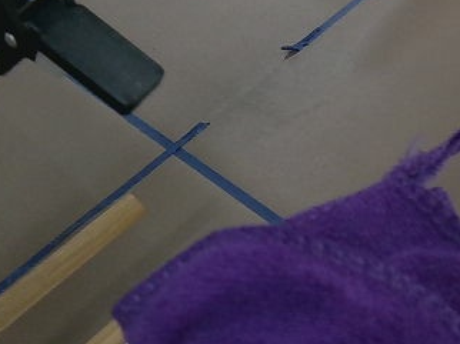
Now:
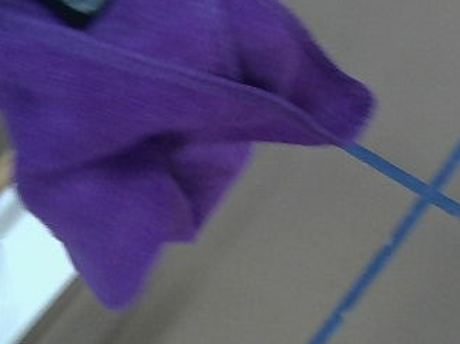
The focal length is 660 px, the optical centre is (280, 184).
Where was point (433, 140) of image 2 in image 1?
out of view
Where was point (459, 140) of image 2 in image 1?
out of view
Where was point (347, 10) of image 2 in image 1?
out of view
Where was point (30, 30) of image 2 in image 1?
moved
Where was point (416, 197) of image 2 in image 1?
out of view
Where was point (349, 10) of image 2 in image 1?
out of view
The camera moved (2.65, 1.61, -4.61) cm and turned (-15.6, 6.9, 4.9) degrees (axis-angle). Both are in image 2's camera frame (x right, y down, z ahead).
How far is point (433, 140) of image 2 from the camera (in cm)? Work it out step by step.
Same point in image 1: out of view, so can't triangulate
Estimated depth ~ 47.7 cm
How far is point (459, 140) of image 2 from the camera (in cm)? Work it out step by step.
Same point in image 1: out of view, so can't triangulate
Estimated depth ~ 47.4 cm
